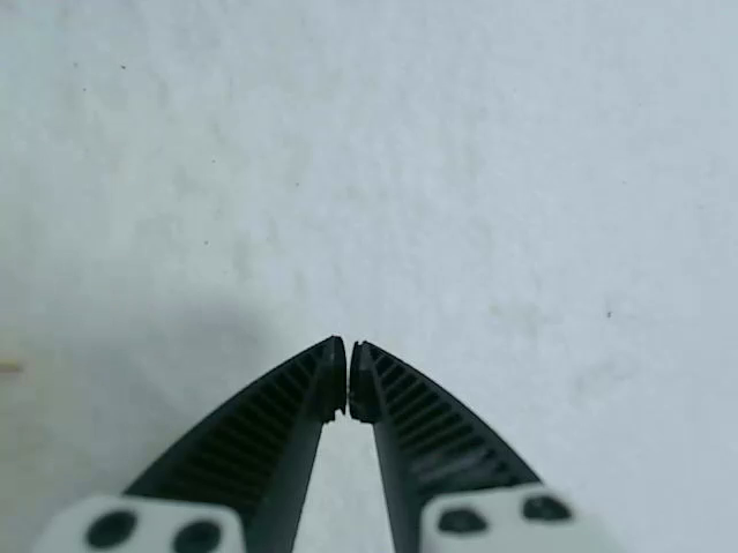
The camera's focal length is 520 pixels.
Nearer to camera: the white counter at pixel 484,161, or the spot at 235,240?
The spot at 235,240.
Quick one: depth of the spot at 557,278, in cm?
Around 22.2 centimetres.
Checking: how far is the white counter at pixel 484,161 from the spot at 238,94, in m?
Around 0.100 metres.
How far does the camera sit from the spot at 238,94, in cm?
Around 17.7 centimetres.
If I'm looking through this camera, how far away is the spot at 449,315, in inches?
Around 7.9 inches.
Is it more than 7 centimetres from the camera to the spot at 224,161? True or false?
True.
